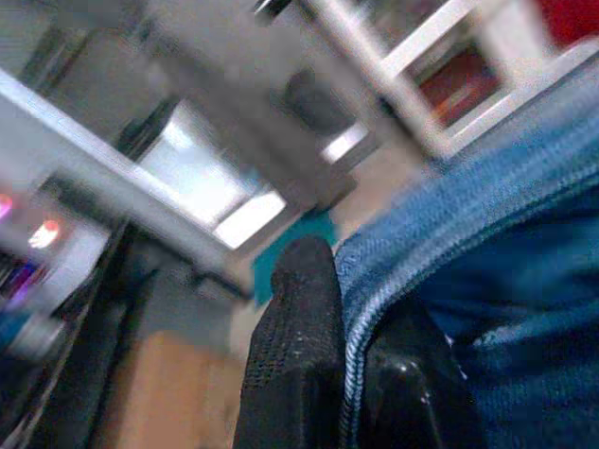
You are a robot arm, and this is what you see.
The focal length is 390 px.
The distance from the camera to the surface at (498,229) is 6.0 cm.
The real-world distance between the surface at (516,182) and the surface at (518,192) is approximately 0.2 cm.
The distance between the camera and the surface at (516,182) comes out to 6.2 cm.
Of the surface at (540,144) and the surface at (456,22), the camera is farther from the surface at (456,22).
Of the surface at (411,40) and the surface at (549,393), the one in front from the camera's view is the surface at (549,393).
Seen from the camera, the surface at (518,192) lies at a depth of 6.1 cm.
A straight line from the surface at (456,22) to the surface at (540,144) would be 114.4 cm long.
